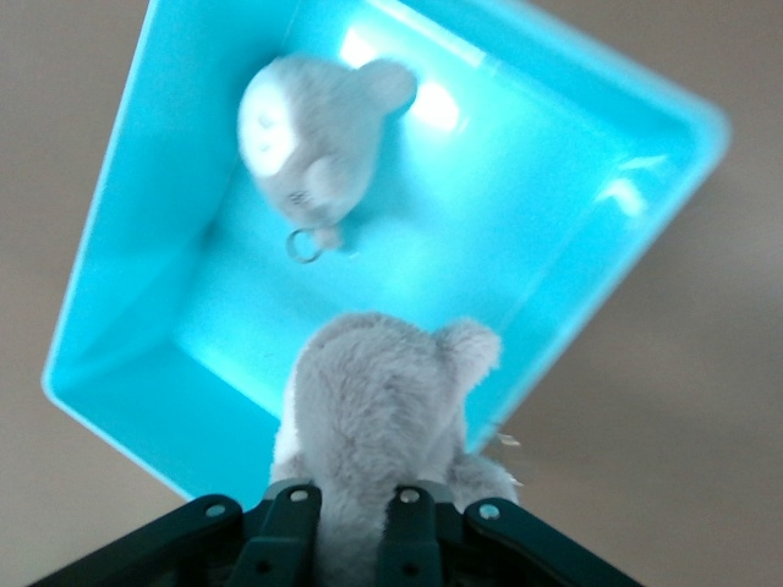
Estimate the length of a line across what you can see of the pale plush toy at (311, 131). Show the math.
Real size ~ 8.0 cm
Opposite edges: (242, 97), (376, 163)
Size in pixels = sqrt((376 - 242)**2 + (163 - 97)**2) = 149 px
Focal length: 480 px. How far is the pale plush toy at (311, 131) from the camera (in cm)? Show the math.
Depth = focal length * real size / size in pixels = 480 * 8.0 / 149 = 25.8 cm
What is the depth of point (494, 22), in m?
0.200
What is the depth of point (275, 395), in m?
0.383
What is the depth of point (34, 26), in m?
0.347
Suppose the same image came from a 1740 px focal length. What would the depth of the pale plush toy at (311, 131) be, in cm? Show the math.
Depth = focal length * real size / size in pixels = 1740 * 8.0 / 149 = 93.4 cm
